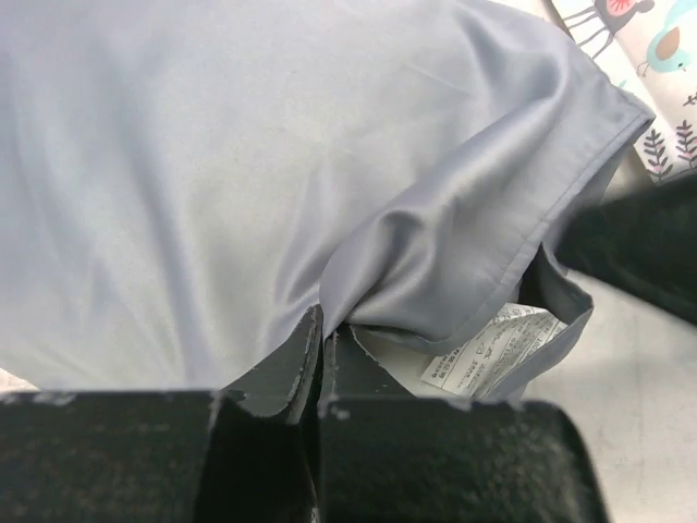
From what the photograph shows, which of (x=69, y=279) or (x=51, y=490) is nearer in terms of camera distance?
(x=51, y=490)

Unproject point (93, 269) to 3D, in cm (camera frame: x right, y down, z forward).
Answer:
(-21.1, 0.3, 35.4)

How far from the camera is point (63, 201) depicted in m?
0.371

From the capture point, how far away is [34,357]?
1.147 ft

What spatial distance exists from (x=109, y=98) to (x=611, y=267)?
420mm

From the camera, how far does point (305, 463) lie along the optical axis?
52mm

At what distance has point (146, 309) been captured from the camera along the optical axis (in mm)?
332

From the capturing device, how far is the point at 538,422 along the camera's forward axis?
32 millimetres

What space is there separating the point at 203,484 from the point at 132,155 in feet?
1.267

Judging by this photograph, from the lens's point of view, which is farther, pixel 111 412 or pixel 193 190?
pixel 193 190

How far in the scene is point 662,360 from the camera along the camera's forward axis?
33.5 centimetres

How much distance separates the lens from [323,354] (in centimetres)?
10.2

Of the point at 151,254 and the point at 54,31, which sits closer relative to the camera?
the point at 151,254

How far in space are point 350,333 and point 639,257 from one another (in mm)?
67

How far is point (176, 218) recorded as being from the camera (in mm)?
329

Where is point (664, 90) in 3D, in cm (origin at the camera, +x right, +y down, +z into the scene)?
(27.2, -15.0, 36.1)

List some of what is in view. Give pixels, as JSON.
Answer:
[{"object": "white pillow", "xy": [392, 351]}]

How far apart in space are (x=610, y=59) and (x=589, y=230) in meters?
0.411
